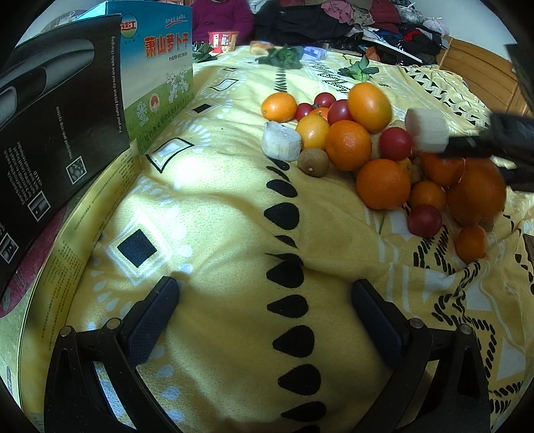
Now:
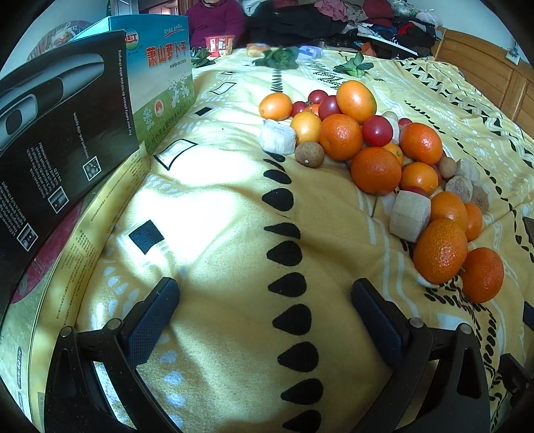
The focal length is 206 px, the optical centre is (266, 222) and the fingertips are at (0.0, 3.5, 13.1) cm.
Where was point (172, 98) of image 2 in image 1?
[169, 93]
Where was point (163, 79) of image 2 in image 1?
[161, 72]
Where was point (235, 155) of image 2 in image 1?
[234, 160]
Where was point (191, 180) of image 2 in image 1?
[185, 185]
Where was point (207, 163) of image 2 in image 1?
[204, 167]
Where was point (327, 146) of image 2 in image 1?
[332, 153]
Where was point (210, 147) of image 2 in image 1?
[207, 149]
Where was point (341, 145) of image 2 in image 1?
[348, 153]
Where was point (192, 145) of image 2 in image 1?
[188, 145]
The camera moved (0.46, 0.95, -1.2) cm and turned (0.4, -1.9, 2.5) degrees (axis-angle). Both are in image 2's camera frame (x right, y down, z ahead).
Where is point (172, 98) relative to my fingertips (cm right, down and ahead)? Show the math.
Match in image 1: (169, 93)
Lens distortion: too large to triangulate
Depth ≈ 19.6 cm
Right of the camera ≈ -11.4 cm
Down from the camera ≈ -14.9 cm
Offset = (right, down, depth) - fingertips = (-11.4, -14.9, 19.6) - (0.0, 3.5, 13.1) = (-11.4, -18.4, 6.5) cm
Between the fingers? no
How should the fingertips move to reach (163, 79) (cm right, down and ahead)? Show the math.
Match in image 1: (161, 72)
Lens distortion: too large to triangulate
Depth ≈ 16.6 cm
Right of the camera ≈ -11.5 cm
Down from the camera ≈ -15.9 cm
Offset = (right, down, depth) - fingertips = (-11.5, -15.9, 16.6) - (0.0, 3.5, 13.1) = (-11.5, -19.4, 3.5) cm
Between the fingers? no
